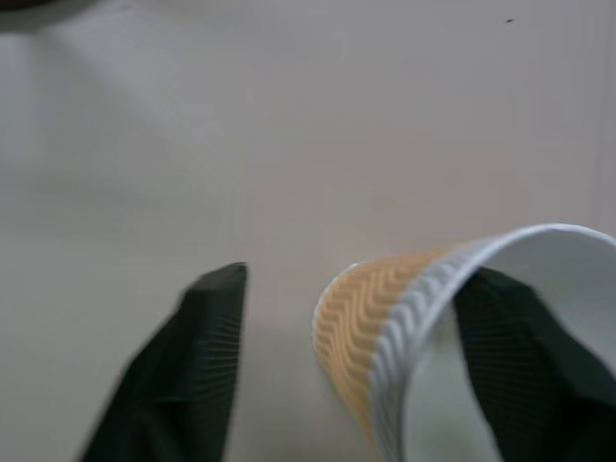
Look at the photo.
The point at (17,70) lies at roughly 5 inches from the camera.
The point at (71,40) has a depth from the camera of 5 inches.
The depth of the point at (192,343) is 3 inches.
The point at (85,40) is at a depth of 5 inches.
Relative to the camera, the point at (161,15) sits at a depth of 6 inches.
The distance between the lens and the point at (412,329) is 3 inches.
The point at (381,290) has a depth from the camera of 4 inches.
